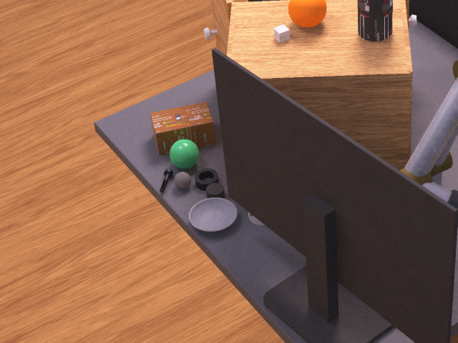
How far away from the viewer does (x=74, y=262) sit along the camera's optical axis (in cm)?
361.0

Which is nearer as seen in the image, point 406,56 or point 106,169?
point 406,56

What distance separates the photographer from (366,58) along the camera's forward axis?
2175 mm

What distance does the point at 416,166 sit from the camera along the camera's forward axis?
1974 mm

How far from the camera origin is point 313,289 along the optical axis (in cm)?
208.9

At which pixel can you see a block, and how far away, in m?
(281,33), 2.225 m

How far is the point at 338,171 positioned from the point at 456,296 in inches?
16.91

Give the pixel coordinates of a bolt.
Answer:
(166, 179)

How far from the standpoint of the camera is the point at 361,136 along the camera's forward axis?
2.24 meters

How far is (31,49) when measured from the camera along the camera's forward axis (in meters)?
4.50

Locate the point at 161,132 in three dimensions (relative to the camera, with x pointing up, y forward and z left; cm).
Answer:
(8.3, 247.2, 14.5)

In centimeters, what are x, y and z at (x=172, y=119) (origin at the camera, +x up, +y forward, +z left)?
(11.2, 250.0, 12.2)

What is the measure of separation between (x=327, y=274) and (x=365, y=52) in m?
0.45

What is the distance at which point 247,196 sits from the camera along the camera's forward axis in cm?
218.3

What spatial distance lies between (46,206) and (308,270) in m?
1.90

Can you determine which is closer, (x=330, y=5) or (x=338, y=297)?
(x=338, y=297)

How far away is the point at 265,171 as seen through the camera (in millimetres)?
2076

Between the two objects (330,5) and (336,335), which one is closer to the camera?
(336,335)

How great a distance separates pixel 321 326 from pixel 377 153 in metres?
0.38
